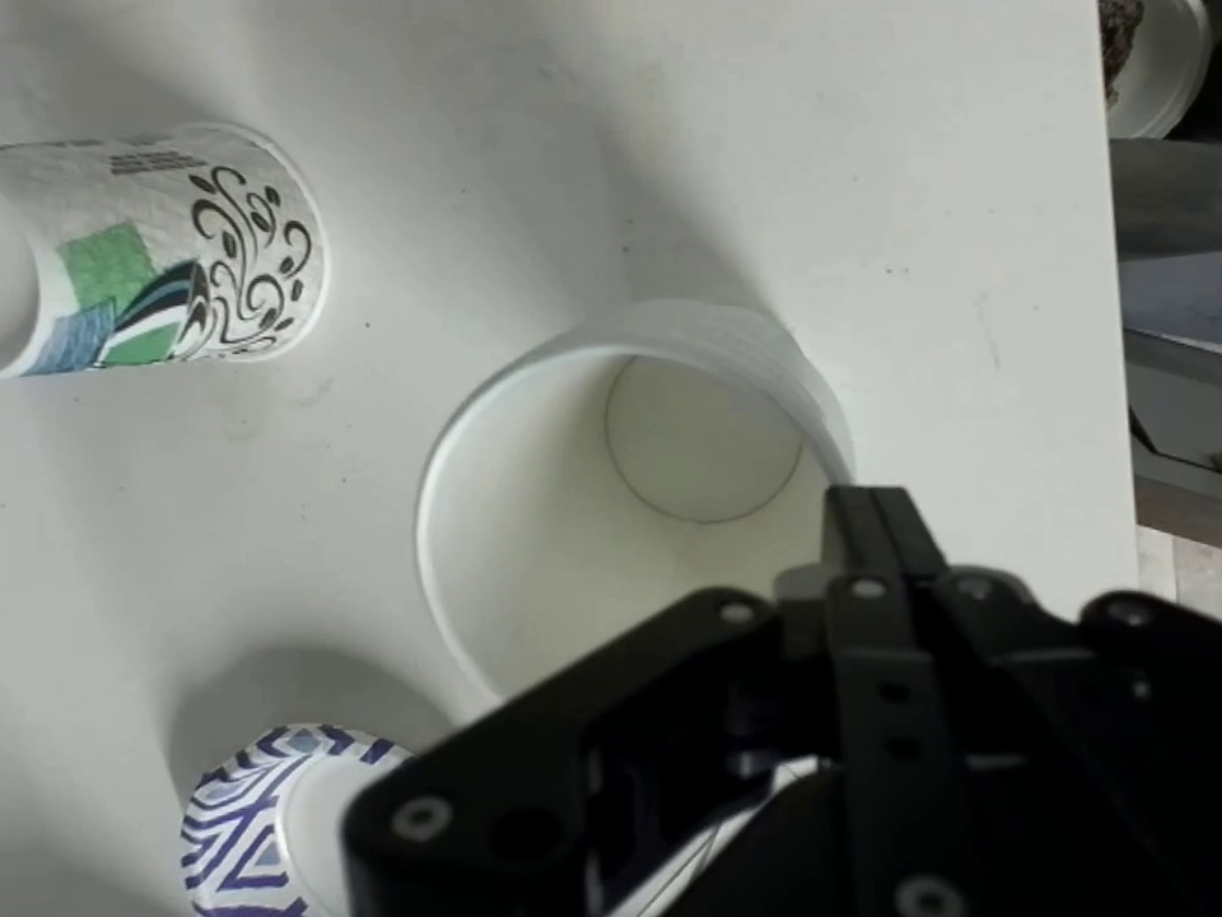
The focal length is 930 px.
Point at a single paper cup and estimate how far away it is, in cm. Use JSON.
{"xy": [148, 255], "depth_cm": 27.6}
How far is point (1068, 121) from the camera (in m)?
0.294
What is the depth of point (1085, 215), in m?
0.301
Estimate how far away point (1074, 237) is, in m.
0.304
